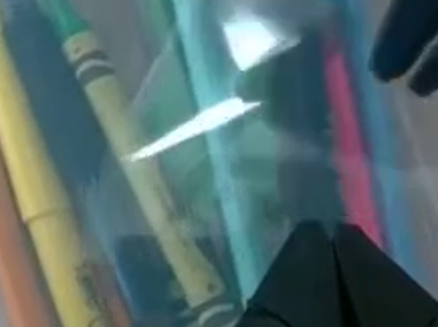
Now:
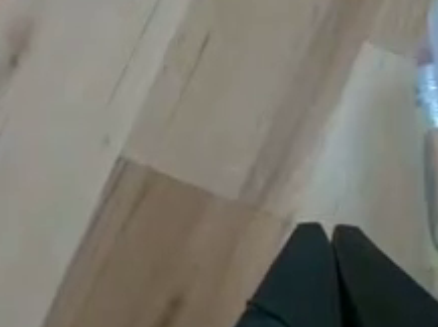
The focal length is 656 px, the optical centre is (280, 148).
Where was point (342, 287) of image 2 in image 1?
on the gripper
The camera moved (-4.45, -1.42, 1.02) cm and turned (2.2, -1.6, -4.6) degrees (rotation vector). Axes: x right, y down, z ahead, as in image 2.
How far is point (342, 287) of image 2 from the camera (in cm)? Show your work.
In image 1: it moves with the camera, so can't triangulate
Depth ≈ 8.3 cm
